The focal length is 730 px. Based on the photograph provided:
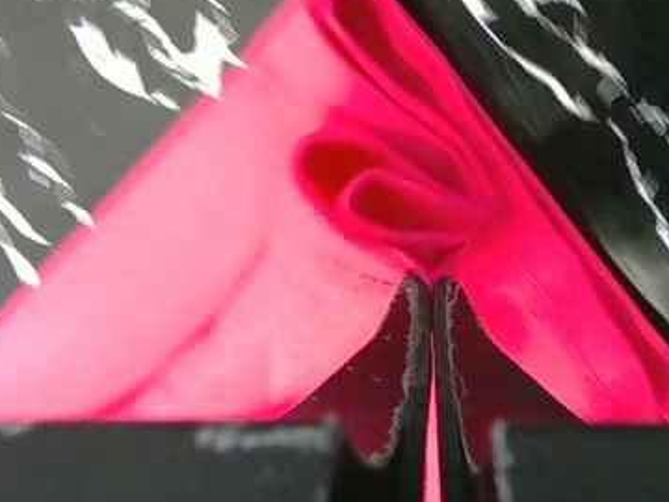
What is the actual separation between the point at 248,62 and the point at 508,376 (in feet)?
0.405

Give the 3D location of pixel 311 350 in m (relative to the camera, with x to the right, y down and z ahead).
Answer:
(-0.006, 0.028, 0.213)

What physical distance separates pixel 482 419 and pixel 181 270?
0.538 ft

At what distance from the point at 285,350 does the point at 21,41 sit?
127mm

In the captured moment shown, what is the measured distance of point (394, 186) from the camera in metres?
0.168

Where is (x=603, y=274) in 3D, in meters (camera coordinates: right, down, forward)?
(0.059, 0.005, 0.154)

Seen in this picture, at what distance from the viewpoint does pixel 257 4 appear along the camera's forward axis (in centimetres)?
18.2

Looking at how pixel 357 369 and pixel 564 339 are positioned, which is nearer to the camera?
pixel 357 369

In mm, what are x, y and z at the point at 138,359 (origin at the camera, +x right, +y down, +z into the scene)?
(-66, 37, 263)

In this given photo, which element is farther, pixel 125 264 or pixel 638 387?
pixel 125 264

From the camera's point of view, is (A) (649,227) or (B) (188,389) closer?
(A) (649,227)

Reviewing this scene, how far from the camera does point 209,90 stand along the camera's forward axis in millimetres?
201

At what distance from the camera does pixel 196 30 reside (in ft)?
0.643

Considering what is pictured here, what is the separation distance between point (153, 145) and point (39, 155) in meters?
0.055

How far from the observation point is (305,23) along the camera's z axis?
0.169m

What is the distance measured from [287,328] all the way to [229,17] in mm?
87

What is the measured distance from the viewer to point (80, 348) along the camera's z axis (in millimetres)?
279

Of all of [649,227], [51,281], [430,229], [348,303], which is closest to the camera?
[649,227]

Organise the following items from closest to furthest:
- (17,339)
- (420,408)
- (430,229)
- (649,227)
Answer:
(420,408), (649,227), (430,229), (17,339)

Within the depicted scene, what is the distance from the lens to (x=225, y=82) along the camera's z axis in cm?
19.7

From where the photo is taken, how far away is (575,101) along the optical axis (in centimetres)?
14.5

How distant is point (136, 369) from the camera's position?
0.266 m

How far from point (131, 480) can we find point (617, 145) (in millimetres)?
131
